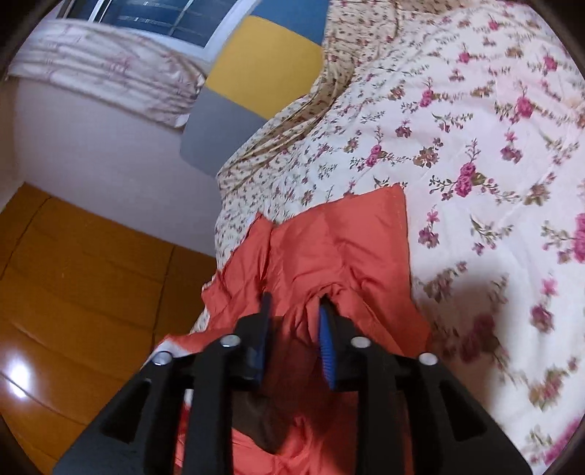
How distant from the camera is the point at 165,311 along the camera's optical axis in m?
1.391

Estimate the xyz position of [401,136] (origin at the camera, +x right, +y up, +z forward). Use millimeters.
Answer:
(121, 121, 210)

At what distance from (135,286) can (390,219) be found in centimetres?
173.8

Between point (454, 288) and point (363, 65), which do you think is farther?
point (363, 65)

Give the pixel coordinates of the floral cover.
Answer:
(475,146)

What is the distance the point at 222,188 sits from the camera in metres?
1.011

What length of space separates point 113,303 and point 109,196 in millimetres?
826

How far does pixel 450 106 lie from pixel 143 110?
127.2 centimetres

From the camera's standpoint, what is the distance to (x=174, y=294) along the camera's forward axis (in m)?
1.527

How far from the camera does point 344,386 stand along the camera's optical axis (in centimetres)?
6.3

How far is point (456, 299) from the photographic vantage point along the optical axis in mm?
125

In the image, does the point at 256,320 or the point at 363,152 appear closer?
the point at 256,320

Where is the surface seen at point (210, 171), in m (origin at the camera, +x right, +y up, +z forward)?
(-0.397, 0.354, 1.000)

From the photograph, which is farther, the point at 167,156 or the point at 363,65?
the point at 167,156

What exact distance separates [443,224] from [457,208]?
18mm

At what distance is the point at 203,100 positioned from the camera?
795mm

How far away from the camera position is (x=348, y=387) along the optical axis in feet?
0.207

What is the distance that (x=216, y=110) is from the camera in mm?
807
